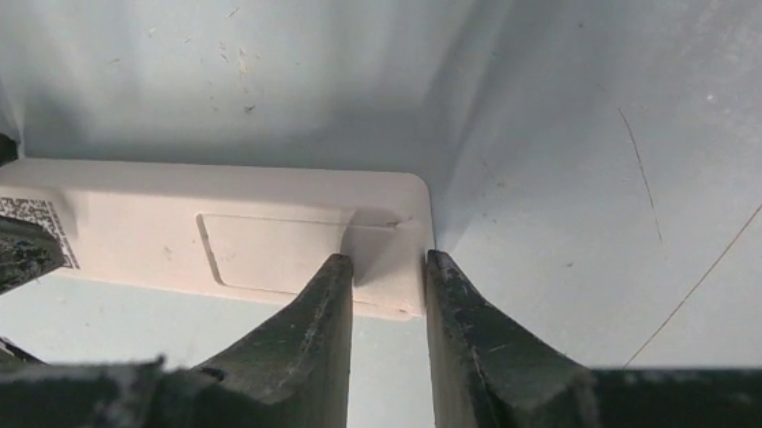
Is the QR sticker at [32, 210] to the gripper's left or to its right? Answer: Relative to the gripper, the QR sticker at [32, 210] is on the left.
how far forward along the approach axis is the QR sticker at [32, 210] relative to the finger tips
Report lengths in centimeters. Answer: Projected onto the approach axis, the distance from the fingertips to the QR sticker at [32, 210] comes to 3.0 cm.
